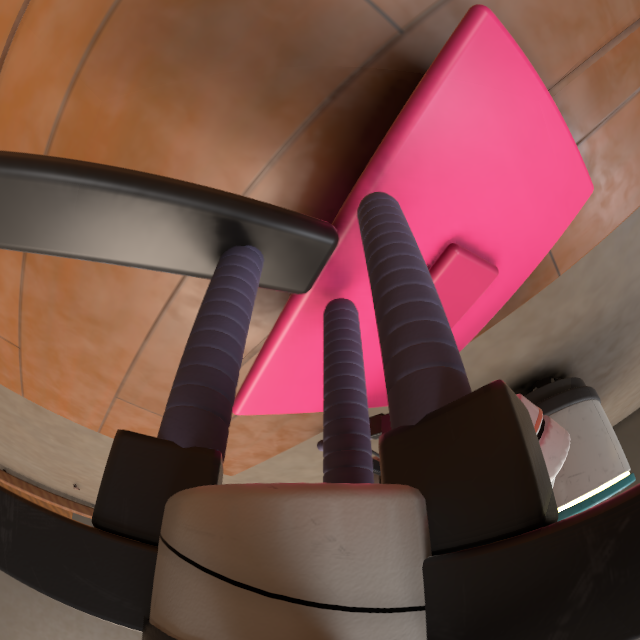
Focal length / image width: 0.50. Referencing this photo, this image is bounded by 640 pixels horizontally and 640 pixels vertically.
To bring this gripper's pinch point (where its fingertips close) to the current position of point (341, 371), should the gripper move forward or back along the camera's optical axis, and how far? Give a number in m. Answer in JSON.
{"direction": "back", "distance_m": 0.018}

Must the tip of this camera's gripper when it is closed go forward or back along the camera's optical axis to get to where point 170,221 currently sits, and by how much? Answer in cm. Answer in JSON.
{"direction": "back", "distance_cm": 4.1}

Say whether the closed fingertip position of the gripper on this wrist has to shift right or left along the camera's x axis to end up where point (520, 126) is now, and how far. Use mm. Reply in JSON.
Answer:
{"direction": "right", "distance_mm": 99}

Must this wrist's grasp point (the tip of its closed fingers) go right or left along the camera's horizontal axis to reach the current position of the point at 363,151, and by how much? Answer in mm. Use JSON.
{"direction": "right", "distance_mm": 25}

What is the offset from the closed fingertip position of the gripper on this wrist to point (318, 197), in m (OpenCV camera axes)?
(-0.002, -0.048, 0.056)

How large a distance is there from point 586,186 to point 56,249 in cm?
31.2

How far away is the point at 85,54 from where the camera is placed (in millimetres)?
105

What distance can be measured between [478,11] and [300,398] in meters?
0.251

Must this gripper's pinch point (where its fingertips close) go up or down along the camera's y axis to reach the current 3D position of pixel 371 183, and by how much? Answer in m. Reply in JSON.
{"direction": "up", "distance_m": 0.027}

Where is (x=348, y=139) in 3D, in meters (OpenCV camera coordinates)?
(0.017, -0.105, 0.168)

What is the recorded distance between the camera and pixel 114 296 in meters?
0.232

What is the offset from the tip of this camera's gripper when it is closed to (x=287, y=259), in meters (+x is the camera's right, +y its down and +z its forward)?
(-0.014, 0.006, -0.012)

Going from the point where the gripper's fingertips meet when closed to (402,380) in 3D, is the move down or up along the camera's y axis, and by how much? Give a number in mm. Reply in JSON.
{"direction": "down", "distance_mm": 41}

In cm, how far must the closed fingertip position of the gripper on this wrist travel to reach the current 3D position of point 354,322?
3.4

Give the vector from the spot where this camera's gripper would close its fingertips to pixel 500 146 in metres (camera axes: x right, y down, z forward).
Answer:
(0.088, -0.056, -0.012)

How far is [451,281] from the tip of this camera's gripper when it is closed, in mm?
85

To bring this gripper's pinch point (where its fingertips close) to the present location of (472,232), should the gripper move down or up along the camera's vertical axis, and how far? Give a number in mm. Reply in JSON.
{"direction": "up", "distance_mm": 20}

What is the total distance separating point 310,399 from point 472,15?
0.252 m

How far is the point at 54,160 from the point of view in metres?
0.068

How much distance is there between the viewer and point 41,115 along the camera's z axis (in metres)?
0.122
